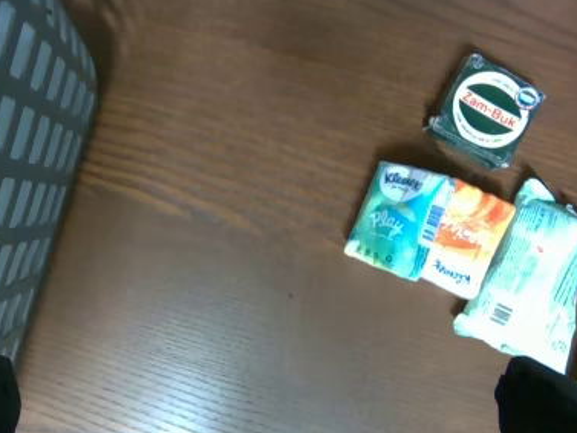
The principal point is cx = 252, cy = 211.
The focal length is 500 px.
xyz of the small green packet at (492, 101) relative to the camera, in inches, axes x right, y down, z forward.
(6.8, -3.1, 14.1)
